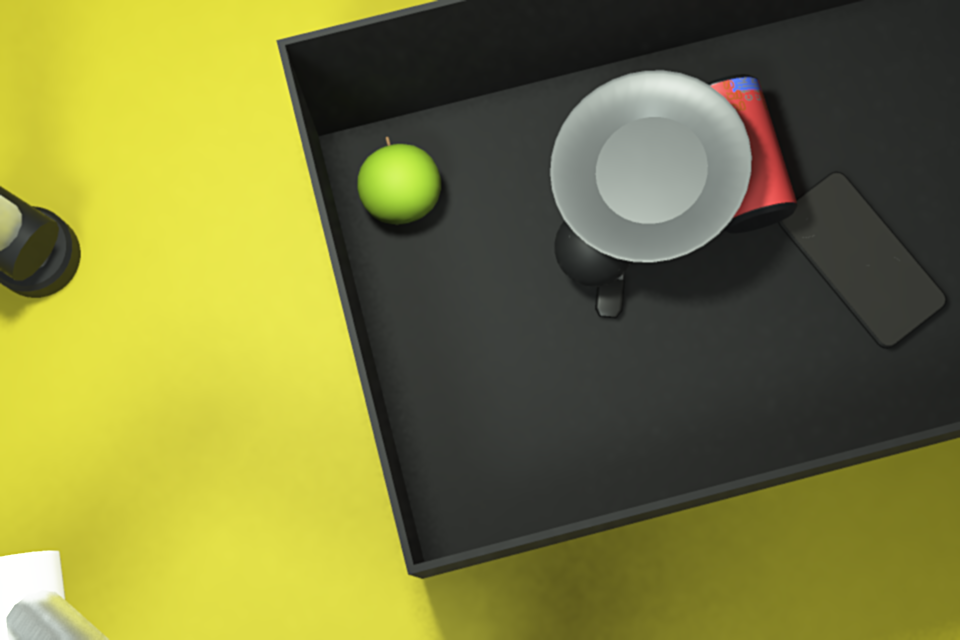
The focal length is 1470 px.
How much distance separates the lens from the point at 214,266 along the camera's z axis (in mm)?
1272

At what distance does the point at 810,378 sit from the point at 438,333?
31.9cm

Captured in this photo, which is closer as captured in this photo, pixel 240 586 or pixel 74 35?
pixel 240 586

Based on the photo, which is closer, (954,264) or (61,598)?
(61,598)

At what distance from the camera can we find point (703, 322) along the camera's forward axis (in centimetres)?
125.7

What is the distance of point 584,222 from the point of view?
3.942 ft

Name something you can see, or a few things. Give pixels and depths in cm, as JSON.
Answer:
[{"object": "phone", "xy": [863, 260], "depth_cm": 125.8}]

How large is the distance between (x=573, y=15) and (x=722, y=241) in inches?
9.60

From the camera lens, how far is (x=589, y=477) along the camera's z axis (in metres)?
1.233

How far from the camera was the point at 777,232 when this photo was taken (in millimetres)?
1272

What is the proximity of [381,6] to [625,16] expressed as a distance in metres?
0.241

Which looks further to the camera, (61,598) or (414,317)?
(414,317)

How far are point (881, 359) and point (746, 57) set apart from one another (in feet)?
0.956

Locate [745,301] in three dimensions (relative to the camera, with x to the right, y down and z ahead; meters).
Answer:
(0.228, -0.016, 1.260)

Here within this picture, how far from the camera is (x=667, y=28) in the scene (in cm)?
125.1

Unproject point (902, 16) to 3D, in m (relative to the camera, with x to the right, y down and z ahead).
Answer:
(0.377, -0.271, 1.308)

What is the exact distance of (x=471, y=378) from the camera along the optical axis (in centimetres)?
124.9

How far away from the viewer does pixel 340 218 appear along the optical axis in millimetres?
1276
